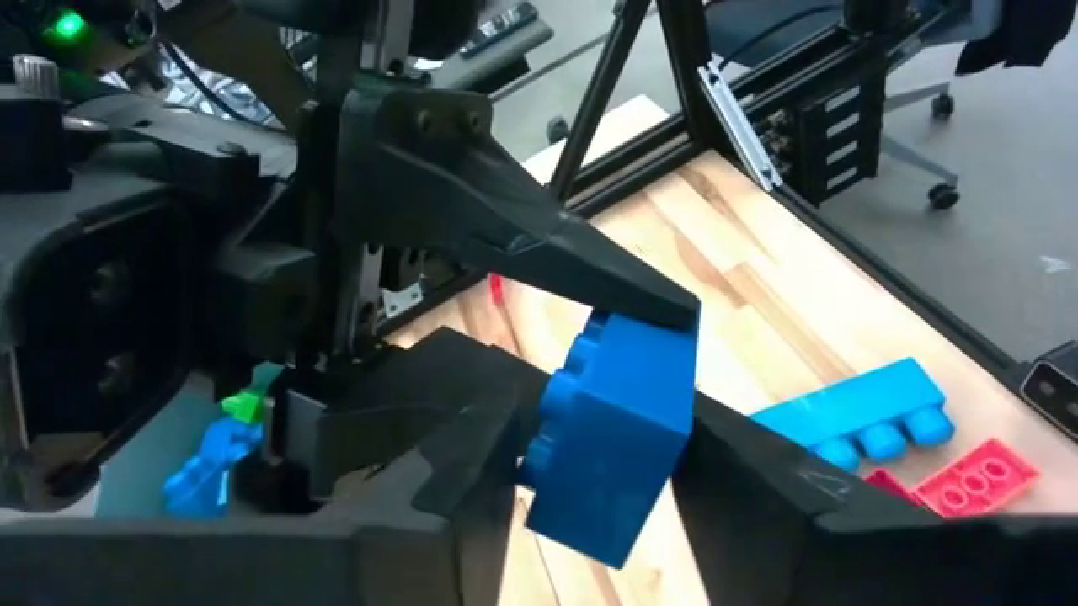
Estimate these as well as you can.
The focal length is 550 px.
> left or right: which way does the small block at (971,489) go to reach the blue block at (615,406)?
left
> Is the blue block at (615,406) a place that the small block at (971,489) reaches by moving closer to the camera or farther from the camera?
closer
